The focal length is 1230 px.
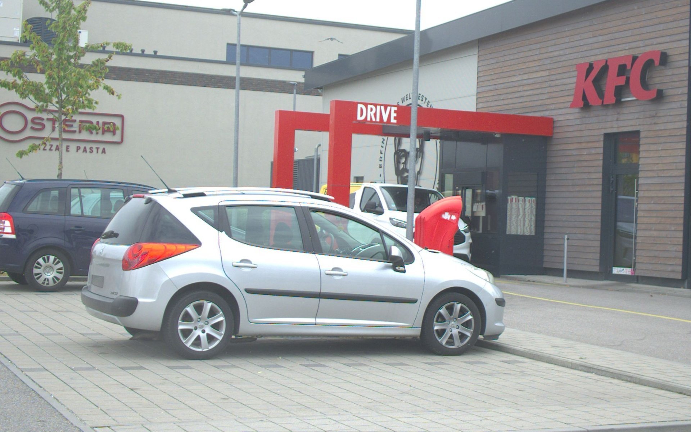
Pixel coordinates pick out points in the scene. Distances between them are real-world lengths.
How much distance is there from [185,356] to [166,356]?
0.27 m

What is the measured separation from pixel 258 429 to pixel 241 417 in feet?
1.80

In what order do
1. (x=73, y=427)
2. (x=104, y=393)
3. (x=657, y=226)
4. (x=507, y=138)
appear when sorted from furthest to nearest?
(x=507, y=138) → (x=657, y=226) → (x=104, y=393) → (x=73, y=427)

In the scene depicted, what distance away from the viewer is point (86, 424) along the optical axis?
7.60m

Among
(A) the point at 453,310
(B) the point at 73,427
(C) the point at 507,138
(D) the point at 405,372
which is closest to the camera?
(B) the point at 73,427

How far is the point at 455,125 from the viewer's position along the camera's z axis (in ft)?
84.1

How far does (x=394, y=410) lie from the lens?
871 cm

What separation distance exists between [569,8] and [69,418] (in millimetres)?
20425

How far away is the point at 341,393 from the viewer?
9337 mm

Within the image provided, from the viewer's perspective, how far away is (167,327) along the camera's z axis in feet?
34.7

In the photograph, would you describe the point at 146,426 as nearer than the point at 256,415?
Yes

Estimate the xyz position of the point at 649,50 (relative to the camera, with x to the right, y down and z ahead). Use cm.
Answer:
(599, -312, 2411)

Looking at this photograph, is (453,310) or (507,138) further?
(507,138)

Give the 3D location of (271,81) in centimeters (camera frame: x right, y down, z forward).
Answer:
(-290, -524, 4988)

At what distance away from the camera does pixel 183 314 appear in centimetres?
1060

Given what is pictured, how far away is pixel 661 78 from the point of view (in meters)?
23.8

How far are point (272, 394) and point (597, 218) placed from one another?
17.4 meters

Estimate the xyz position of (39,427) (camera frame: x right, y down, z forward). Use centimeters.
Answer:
(-184, 130, 749)

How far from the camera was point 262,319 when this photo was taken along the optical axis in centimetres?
1094

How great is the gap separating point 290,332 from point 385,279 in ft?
3.38

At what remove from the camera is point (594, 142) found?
84.2 ft

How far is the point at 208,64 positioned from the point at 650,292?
29728mm
